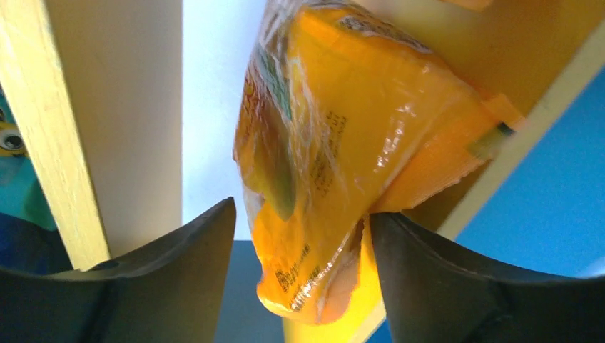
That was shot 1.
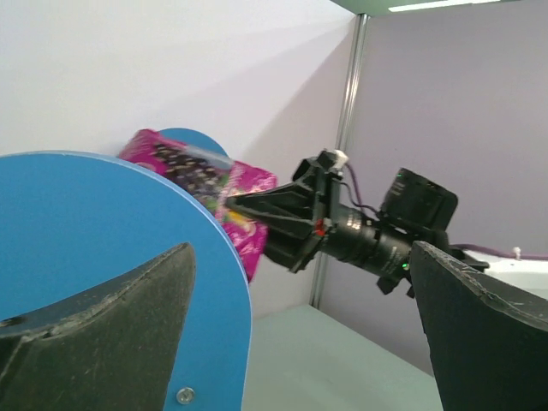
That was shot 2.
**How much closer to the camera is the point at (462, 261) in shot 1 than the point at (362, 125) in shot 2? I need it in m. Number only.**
1.045

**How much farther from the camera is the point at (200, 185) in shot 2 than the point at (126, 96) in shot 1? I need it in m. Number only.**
0.226

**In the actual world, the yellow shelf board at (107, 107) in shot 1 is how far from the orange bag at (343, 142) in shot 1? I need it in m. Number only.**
0.073

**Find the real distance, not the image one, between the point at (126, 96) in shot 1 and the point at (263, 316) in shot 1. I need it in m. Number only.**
0.311

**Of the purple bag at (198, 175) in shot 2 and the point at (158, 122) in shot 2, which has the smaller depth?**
purple bag at (198, 175) in shot 2

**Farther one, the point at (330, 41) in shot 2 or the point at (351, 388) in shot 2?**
point at (330, 41) in shot 2

